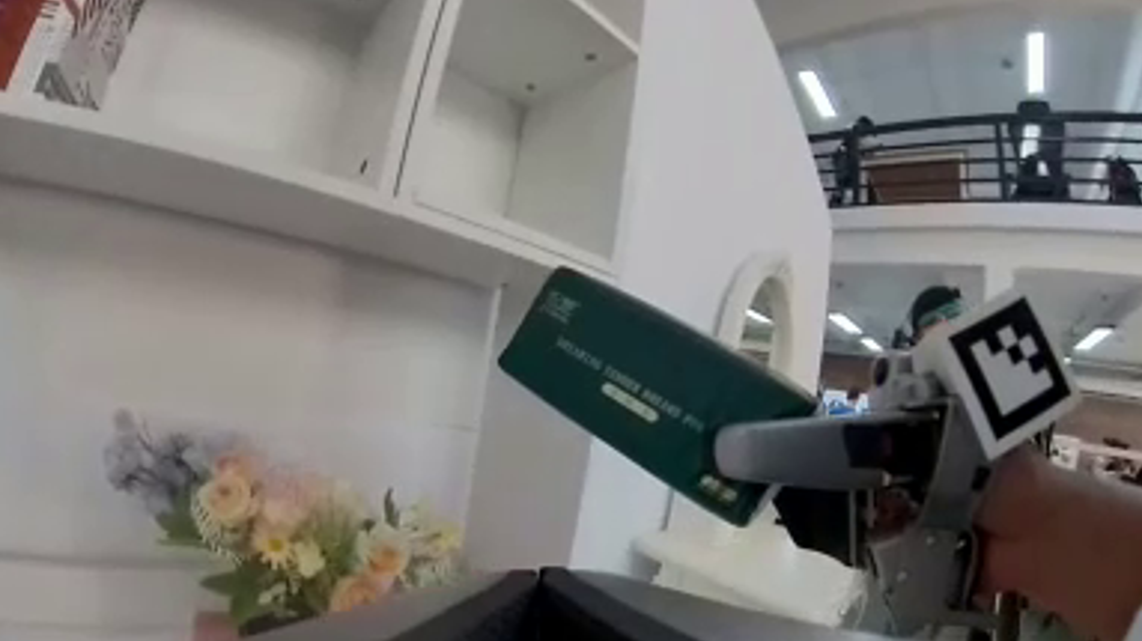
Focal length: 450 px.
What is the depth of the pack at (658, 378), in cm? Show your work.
Physical size ≈ 7.2 cm
Endpoints: (618, 447), (689, 326)
Size in pixels = √((689 − 618)² + (447 − 326)²) = 140 px
Depth = focal length × physical size / size in pixels = 450 × 7.2 / 140 = 23.1 cm
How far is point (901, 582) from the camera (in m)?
0.170
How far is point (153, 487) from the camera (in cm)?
37.4
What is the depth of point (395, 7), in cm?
41.8
